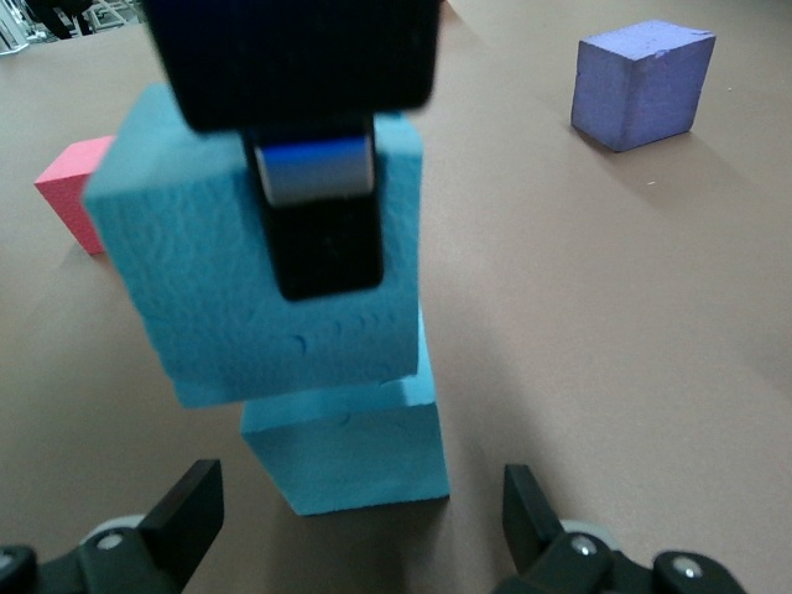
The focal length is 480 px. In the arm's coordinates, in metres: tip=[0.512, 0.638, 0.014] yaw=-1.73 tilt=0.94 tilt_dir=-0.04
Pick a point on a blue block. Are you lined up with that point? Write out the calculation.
Blue block: pixel (641, 73)
Going straight down, the gripper lands at: (367, 473)
Error right in the picture ≈ 0.173 m
Error up in the picture ≈ 0.233 m
Picture right, in the arm's axes = (cos(yaw), sin(yaw)) = (cos(-1.73), sin(-1.73)) = (-0.159, -0.987)
Picture up, in the arm's axes = (-sin(yaw), cos(yaw)) = (0.987, -0.159)
Move = error right × picture right + error up × picture up = 0.173 × (-0.159, -0.987) + 0.233 × (0.987, -0.159) = (0.202, -0.208) m
Target = tip + move = (0.512, 0.638) + (0.202, -0.208) = (0.714, 0.430) m
Length of the move = √(0.202² + (-0.208)²) = 0.290 m
Lined up (within 0.02 m)? 0.290 ≥ 0.02, so no
